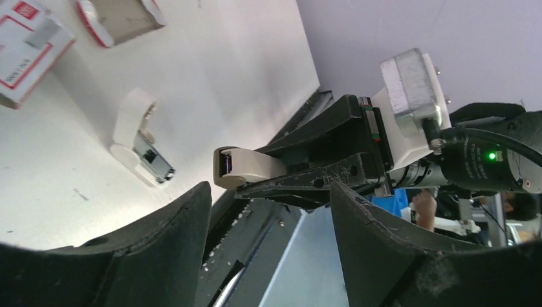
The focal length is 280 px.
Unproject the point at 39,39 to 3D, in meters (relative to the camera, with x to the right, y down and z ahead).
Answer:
(-0.153, -0.075, 0.185)

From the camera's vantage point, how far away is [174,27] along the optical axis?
31.1 centimetres

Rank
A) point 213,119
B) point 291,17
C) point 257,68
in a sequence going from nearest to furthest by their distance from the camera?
point 213,119 → point 257,68 → point 291,17

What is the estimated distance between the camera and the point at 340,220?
123mm

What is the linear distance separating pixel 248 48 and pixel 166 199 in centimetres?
27.0

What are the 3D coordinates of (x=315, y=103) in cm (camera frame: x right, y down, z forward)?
(10.9, -12.2, 68.2)

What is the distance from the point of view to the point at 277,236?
0.440 meters

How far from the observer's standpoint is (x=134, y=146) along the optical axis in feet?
0.761

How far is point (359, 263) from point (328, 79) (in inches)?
27.13

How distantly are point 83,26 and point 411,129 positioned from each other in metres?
0.258

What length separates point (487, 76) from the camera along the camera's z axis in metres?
0.590

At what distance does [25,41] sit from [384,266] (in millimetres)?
237

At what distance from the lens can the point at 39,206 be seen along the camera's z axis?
18.9 centimetres

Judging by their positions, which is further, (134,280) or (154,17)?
(154,17)

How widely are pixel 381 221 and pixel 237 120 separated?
1.052 ft

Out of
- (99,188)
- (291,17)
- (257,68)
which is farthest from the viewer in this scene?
(291,17)

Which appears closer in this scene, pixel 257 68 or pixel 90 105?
pixel 90 105

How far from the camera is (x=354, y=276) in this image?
0.103 m

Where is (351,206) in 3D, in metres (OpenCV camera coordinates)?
(0.031, 0.020, 0.107)

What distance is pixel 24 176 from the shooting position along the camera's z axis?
184 mm

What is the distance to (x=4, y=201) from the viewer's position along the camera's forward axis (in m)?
0.175

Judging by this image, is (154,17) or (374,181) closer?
(374,181)

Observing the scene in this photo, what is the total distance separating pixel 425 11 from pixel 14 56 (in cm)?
67.7
